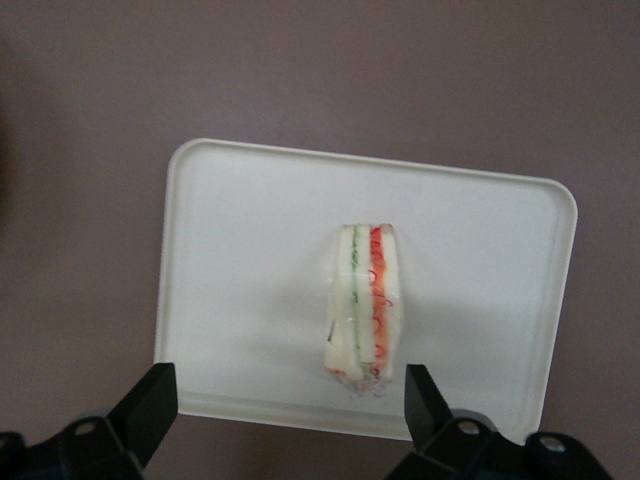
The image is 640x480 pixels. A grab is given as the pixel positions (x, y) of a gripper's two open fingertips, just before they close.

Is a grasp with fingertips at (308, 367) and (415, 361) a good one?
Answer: Yes

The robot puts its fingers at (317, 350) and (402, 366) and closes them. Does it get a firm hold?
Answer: Yes

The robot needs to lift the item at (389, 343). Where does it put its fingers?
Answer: [[313, 343], [420, 346]]

